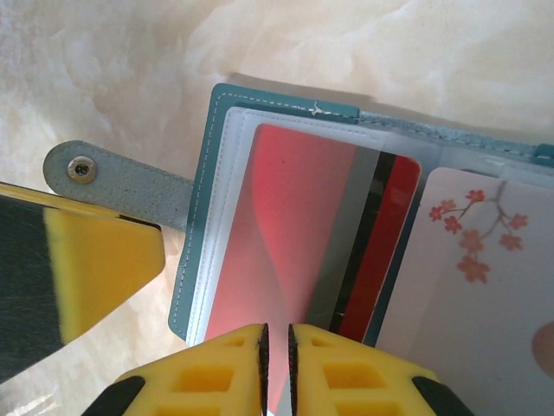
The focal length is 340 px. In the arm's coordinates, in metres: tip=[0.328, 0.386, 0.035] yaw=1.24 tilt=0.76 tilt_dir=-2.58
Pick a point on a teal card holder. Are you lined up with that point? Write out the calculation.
Teal card holder: pixel (196, 260)
Going straight down, the gripper lands at: (319, 319)
Offset right in the image ~ -0.049 m
Offset up in the image ~ 0.017 m
Image right, in the arm's axes = (cos(yaw), sin(yaw)) = (cos(1.24), sin(1.24)) = (0.325, 0.946)
Image up, in the arm's axes = (-sin(yaw), cos(yaw)) = (-0.946, 0.325)
Move = offset right * image right + offset up * image up = -0.049 * (0.325, 0.946) + 0.017 * (-0.946, 0.325) = (-0.032, -0.041) m
Target = tip + move = (0.328, 0.386) + (-0.032, -0.041) = (0.296, 0.345) m
Distance to move = sqrt((-0.032)**2 + (-0.041)**2) = 0.052 m
Lined up (within 0.02 m)? 0.052 >= 0.02, so no
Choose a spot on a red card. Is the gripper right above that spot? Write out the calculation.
Red card: pixel (294, 243)
Going straight down, the gripper lands at: (319, 319)
Offset right in the image ~ -0.001 m
Offset up in the image ~ 0.026 m
Image right, in the arm's axes = (cos(yaw), sin(yaw)) = (cos(1.24), sin(1.24)) = (0.325, 0.946)
Image up, in the arm's axes = (-sin(yaw), cos(yaw)) = (-0.946, 0.325)
Move = offset right * image right + offset up * image up = -0.001 * (0.325, 0.946) + 0.026 * (-0.946, 0.325) = (-0.025, 0.008) m
Target = tip + move = (0.328, 0.386) + (-0.025, 0.008) = (0.303, 0.394) m
Distance to move = sqrt((-0.025)**2 + 0.008**2) = 0.026 m
Lined up (within 0.02 m)? 0.026 >= 0.02, so no
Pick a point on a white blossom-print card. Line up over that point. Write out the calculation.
White blossom-print card: pixel (485, 295)
Going straight down, the gripper lands at: (319, 319)
Offset right in the image ~ 0.047 m
Offset up in the image ~ 0.017 m
Image right, in the arm's axes = (cos(yaw), sin(yaw)) = (cos(1.24), sin(1.24)) = (0.325, 0.946)
Image up, in the arm's axes = (-sin(yaw), cos(yaw)) = (-0.946, 0.325)
Move = offset right * image right + offset up * image up = 0.047 * (0.325, 0.946) + 0.017 * (-0.946, 0.325) = (-0.001, 0.050) m
Target = tip + move = (0.328, 0.386) + (-0.001, 0.050) = (0.327, 0.436) m
Distance to move = sqrt((-0.001)**2 + 0.050**2) = 0.050 m
Lined up before the move (within 0.02 m)? 0.050 >= 0.02, so no
